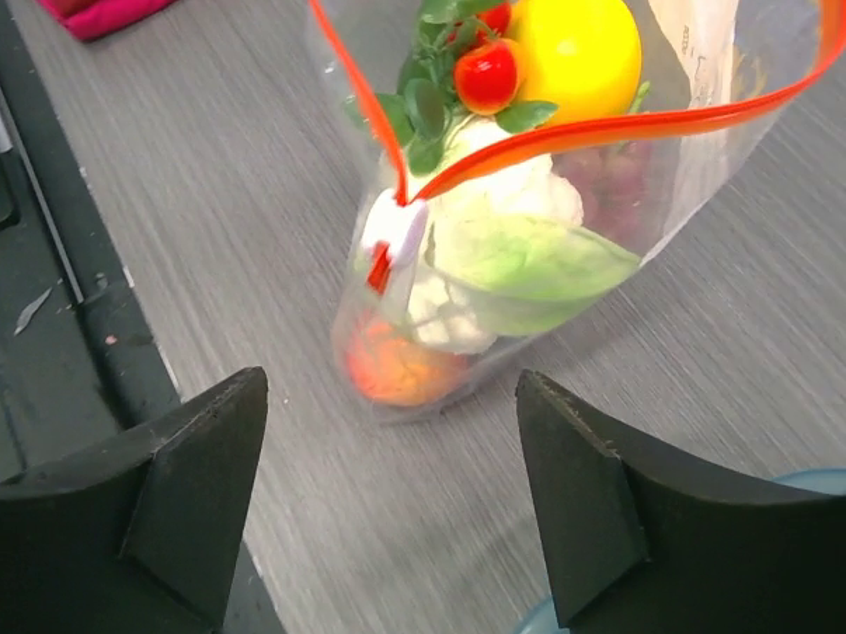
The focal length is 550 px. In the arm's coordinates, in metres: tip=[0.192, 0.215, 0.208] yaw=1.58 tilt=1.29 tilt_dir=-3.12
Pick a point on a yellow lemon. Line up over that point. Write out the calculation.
Yellow lemon: at (575, 32)
Spot straight below the gripper: (406, 479)
Error right in the picture ≈ 0.074 m
Error up in the picture ≈ 0.154 m
Picture right, in the arm's axes = (cos(yaw), sin(yaw)) = (cos(1.58), sin(1.58)) = (-0.009, 1.000)
Picture up, in the arm's axes = (-sin(yaw), cos(yaw)) = (-1.000, -0.009)
Move = error right · picture right + error up · picture up = 0.074 · (-0.009, 1.000) + 0.154 · (-1.000, -0.009) = (-0.155, 0.073) m
New position = tip + move = (0.192, 0.215) + (-0.155, 0.073) = (0.037, 0.288) m
Length of the move = √((-0.155)² + 0.073²) = 0.171 m
Already lined up (within 0.02 m)? 0.171 ≥ 0.02, so no
